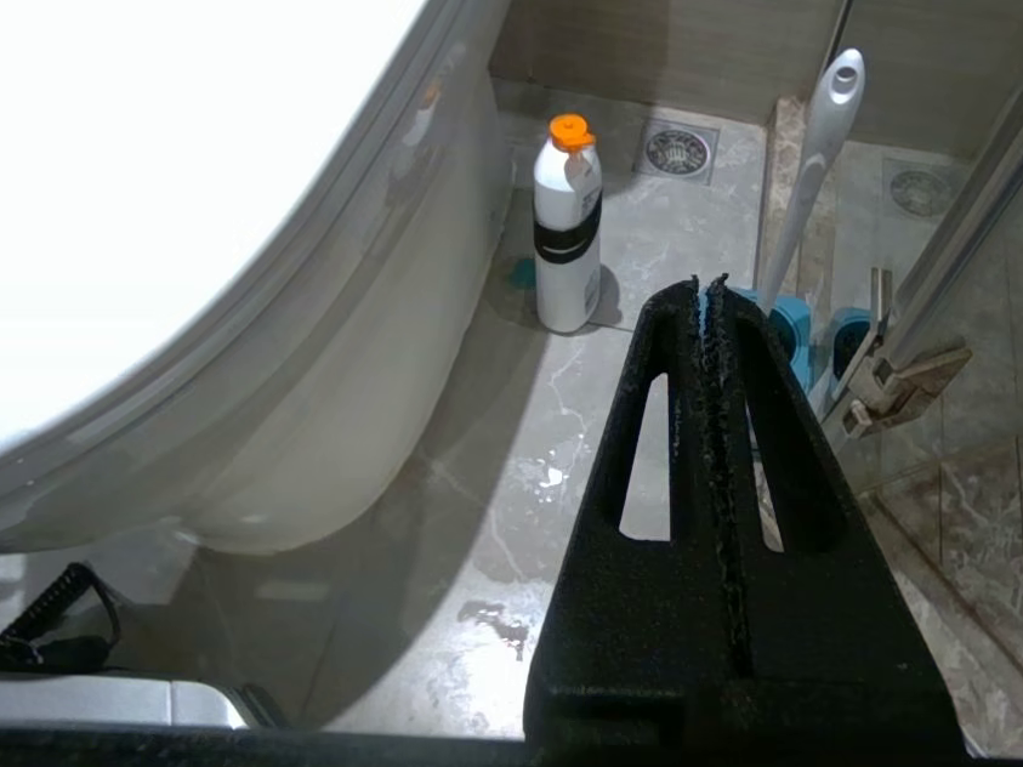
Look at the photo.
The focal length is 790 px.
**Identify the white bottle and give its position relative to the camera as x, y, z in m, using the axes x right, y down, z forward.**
(-0.044, -0.122, 0.613)

